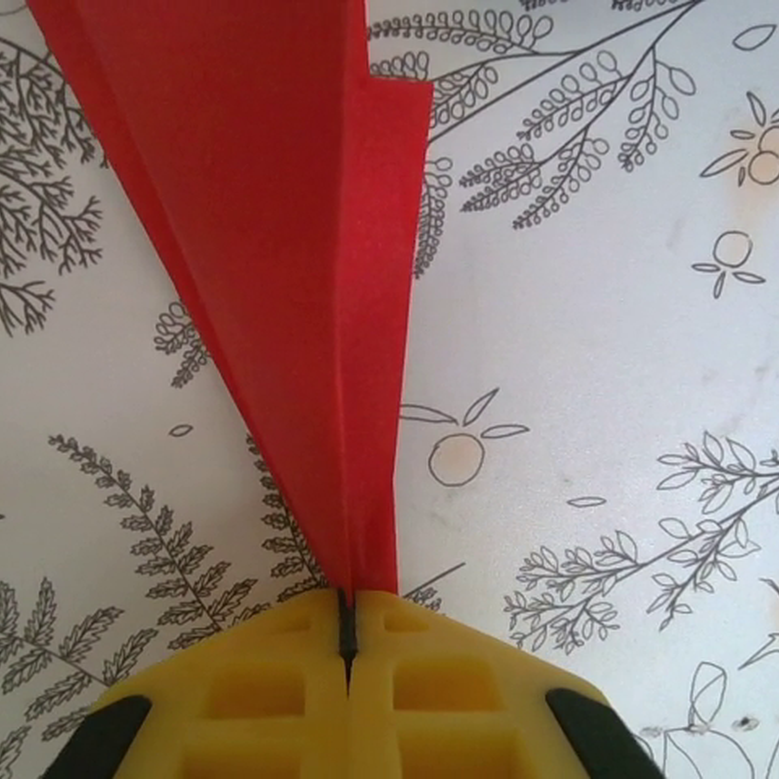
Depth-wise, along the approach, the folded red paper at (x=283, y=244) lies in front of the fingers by 21 mm.
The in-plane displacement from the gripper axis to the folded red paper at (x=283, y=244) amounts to 10 mm to the left and 51 mm up.
